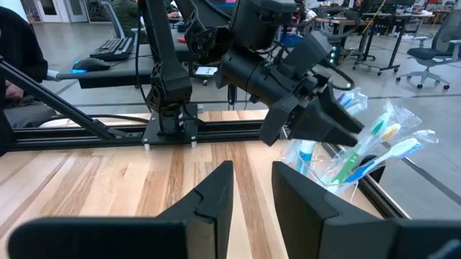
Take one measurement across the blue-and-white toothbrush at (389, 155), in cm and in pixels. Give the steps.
True span ≈ 9.6 cm
Opposite edges: (348, 176), (417, 142)
Span in the image = sqrt((417 - 348)^2 + (176 - 142)^2) = 77 px
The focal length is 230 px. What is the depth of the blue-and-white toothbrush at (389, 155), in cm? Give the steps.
Distance = focal length * true span / span in the image = 230 * 9.6 / 77 = 28.7 cm
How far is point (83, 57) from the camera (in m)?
0.90
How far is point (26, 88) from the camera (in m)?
0.46
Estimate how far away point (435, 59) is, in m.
3.50
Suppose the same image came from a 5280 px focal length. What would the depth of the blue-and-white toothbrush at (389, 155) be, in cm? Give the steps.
Distance = focal length * true span / span in the image = 5280 * 9.6 / 77 = 658.3 cm
